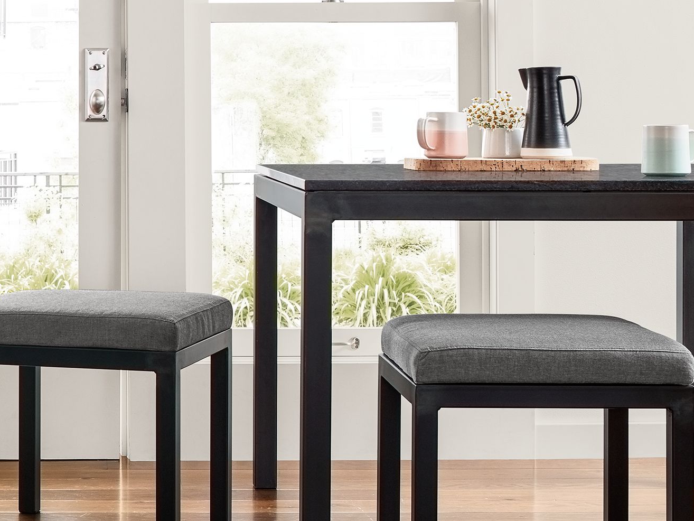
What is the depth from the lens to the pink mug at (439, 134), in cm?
292.0
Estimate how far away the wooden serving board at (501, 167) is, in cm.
282.0
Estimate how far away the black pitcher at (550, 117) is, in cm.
294.5
